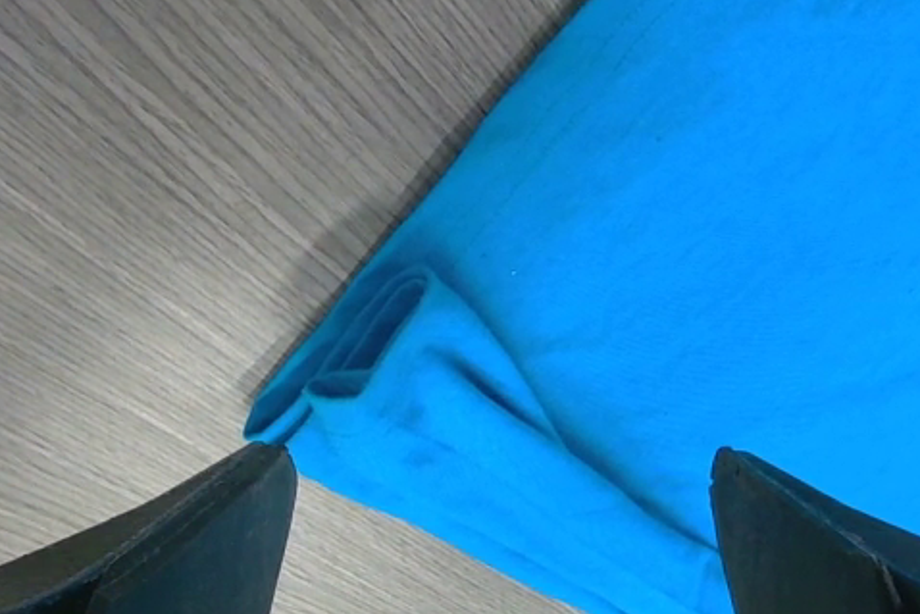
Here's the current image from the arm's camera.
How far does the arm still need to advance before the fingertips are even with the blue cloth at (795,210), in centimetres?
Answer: Approximately 11.2 centimetres.
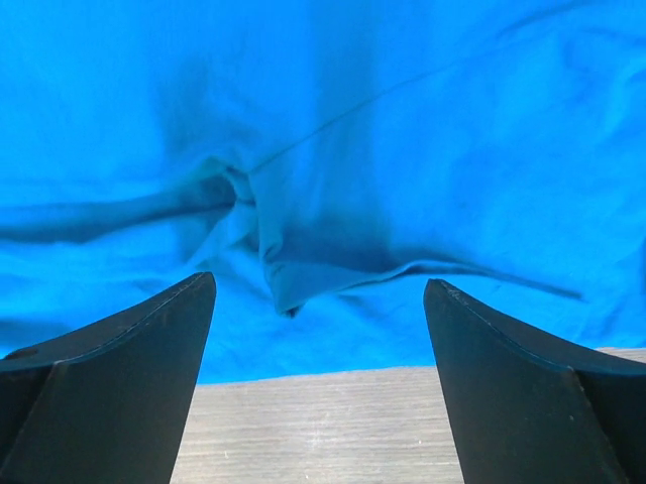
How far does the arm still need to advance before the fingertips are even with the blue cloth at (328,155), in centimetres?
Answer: Approximately 6.4 centimetres.
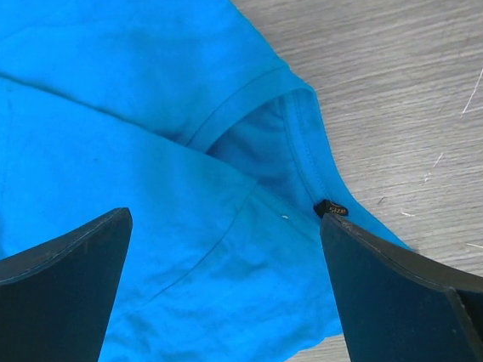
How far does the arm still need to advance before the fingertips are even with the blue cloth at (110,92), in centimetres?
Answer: Approximately 9.7 centimetres.
